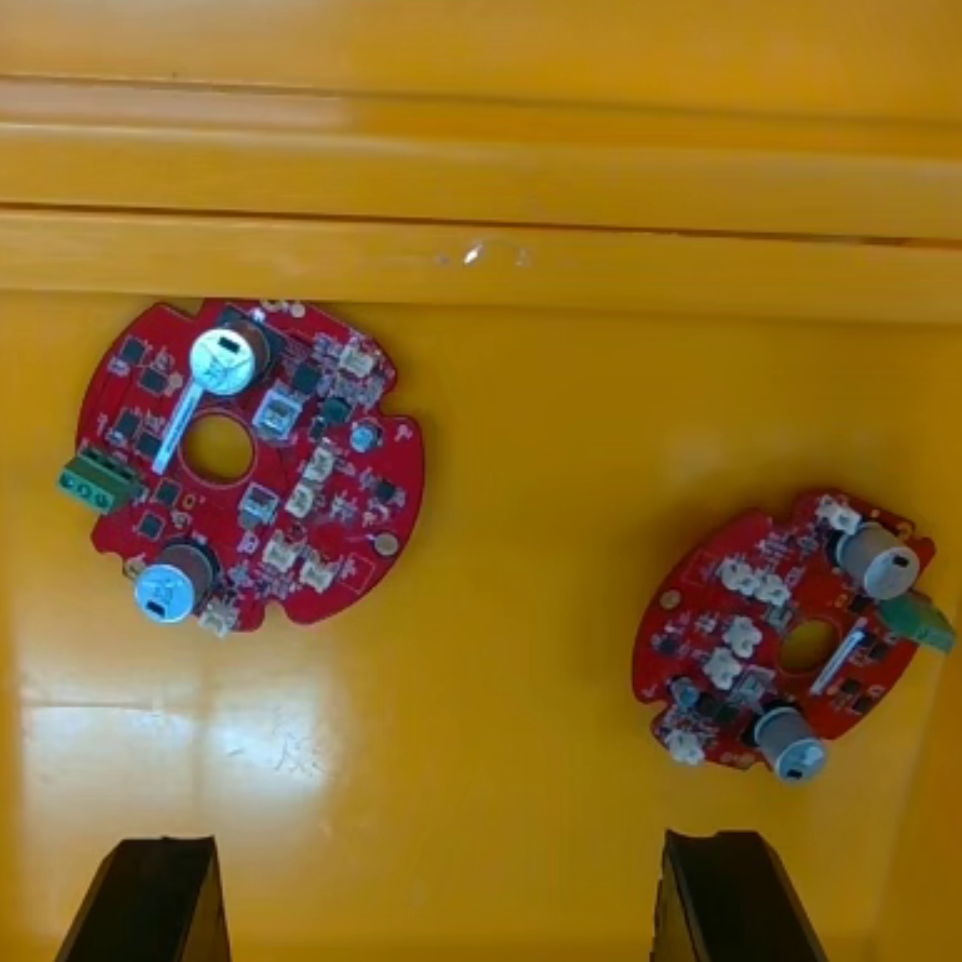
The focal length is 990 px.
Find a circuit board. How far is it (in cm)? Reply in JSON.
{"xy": [323, 495], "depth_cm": 25.4}
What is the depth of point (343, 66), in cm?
23.3
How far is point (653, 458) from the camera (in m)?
0.268
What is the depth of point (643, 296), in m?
0.189
